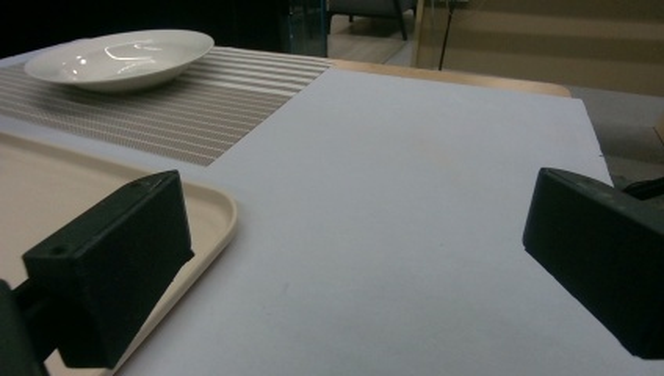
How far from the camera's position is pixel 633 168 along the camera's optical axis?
1479 millimetres

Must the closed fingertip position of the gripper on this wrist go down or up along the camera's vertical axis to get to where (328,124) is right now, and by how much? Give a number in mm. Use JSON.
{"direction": "up", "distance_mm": 69}

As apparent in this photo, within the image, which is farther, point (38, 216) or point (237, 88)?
point (237, 88)

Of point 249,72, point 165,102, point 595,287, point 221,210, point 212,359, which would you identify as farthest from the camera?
point 249,72

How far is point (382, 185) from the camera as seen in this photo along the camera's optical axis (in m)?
0.25

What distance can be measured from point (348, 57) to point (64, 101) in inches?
99.05

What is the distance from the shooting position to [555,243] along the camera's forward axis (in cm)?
7.3

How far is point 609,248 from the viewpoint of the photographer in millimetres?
60

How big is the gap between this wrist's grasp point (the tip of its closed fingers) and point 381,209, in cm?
12.4

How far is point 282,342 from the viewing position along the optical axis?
6.29 inches

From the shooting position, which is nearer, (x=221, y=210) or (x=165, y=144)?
(x=221, y=210)

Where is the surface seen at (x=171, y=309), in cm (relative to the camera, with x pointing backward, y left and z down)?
(-17.6, 8.3, 6.3)

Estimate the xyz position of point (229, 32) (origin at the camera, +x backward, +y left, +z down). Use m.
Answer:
(-1.339, 0.403, -0.615)

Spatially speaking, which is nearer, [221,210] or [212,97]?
[221,210]

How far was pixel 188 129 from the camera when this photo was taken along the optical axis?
333 millimetres

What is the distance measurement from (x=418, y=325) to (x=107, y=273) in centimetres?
14.2

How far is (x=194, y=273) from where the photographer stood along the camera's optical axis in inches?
7.10

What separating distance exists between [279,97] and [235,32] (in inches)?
45.51

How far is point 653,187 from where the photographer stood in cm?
106.0

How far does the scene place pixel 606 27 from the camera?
117.9cm

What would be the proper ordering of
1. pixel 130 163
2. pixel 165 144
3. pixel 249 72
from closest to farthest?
pixel 130 163
pixel 165 144
pixel 249 72

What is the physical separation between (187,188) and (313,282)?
118 mm

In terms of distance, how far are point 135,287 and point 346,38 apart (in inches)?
132.85

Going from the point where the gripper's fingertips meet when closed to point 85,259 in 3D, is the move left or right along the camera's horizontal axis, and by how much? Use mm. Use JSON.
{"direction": "left", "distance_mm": 50}

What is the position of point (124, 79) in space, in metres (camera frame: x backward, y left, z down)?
(-0.355, 0.217, -0.114)

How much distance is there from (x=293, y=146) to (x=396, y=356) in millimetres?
198

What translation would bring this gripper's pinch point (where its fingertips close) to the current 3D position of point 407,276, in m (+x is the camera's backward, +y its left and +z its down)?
(-0.075, -0.033, 0.042)
